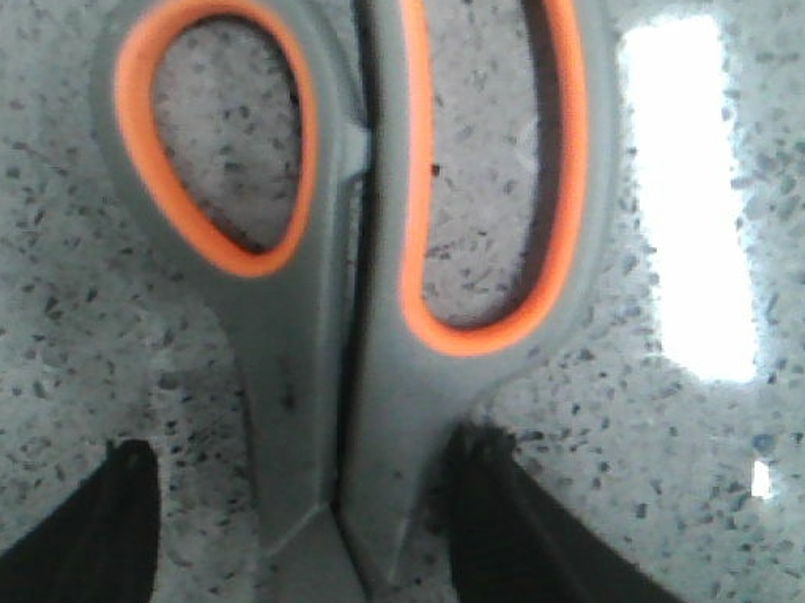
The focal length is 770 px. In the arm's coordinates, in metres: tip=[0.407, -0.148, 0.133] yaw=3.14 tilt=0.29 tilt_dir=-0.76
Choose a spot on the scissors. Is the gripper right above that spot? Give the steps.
Scissors: at (352, 429)
Going straight down, the gripper lands at: (318, 480)
Error right in the picture ~ 0.004 m
Error up in the picture ~ 0.008 m
Picture right, in the arm's axes = (cos(yaw), sin(yaw)) = (cos(3.14), sin(3.14)) = (-1.000, 0.002)
Picture up, in the arm's axes = (-sin(yaw), cos(yaw)) = (-0.002, -1.000)
Move = error right * picture right + error up * picture up = 0.004 * (-1.000, 0.002) + 0.008 * (-0.002, -1.000) = (-0.004, -0.008) m
Goal = tip + move = (0.407, -0.148) + (-0.004, -0.008) = (0.403, -0.156) m
Distance to move = sqrt((-0.004)**2 + (-0.008)**2) = 0.009 m
Lined up (within 0.02 m)? 0.009 < 0.02, so yes
